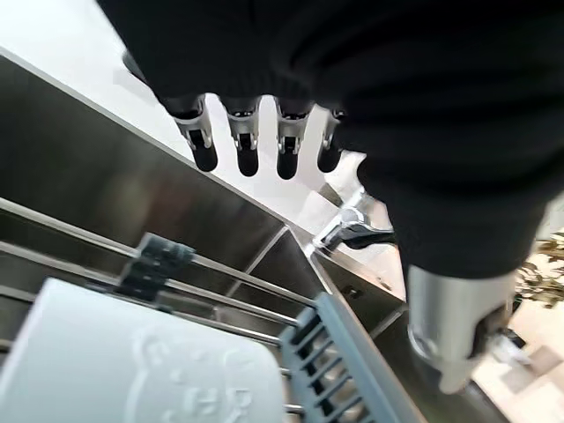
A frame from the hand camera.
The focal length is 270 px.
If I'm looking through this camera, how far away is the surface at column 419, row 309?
0.069 metres.
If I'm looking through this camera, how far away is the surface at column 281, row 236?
0.411 metres.
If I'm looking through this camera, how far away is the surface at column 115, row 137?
0.279 metres.
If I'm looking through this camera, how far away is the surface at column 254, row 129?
0.154 metres.
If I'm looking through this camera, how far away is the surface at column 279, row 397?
0.141 metres.
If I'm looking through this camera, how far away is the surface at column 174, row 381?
0.109 metres.
